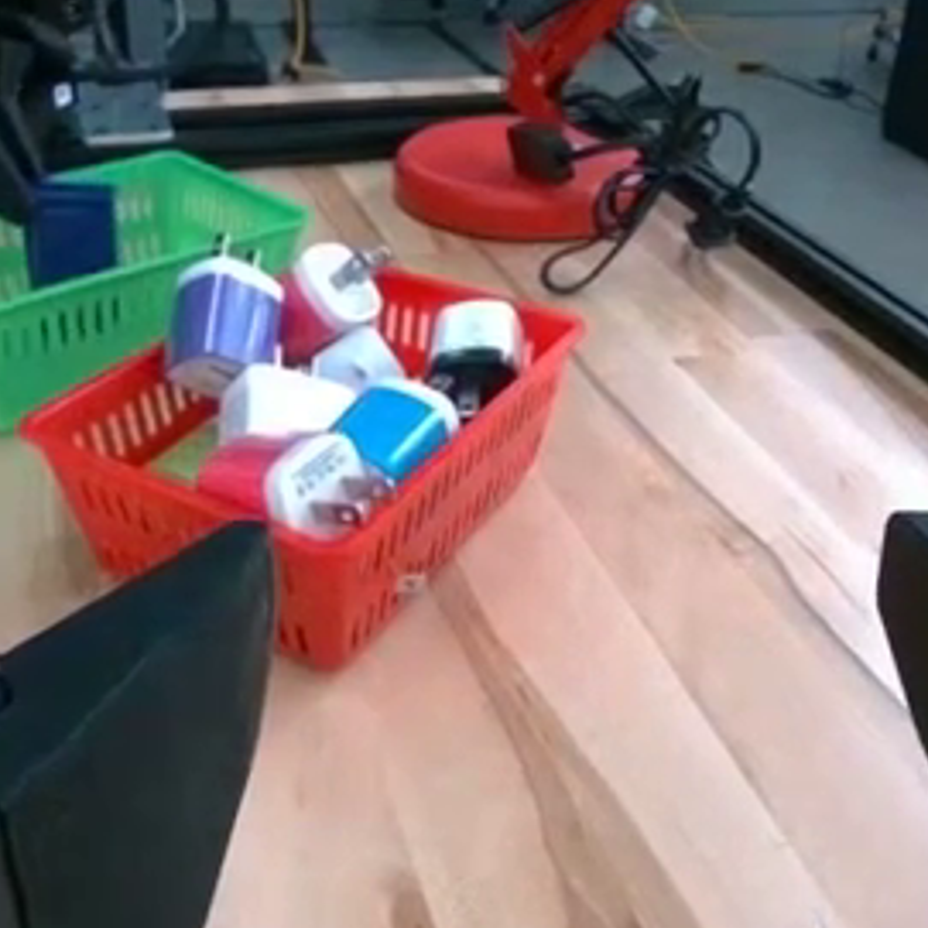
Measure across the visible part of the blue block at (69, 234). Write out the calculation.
Physical size ≈ 3.2 cm
Edge pixels: (29, 234), (114, 234)
Size in the image = 114 − 29 = 85 px
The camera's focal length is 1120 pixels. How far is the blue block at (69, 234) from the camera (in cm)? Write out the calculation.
Depth = focal length × physical size / size in the image = 1120 × 3.2 / 85 = 42.2 cm
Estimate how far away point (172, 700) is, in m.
0.08
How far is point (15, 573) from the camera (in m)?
0.34
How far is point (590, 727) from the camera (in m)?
0.30
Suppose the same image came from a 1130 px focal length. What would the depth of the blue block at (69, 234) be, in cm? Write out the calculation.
Depth = focal length × physical size / size in the image = 1130 × 3.2 / 85 = 42.5 cm
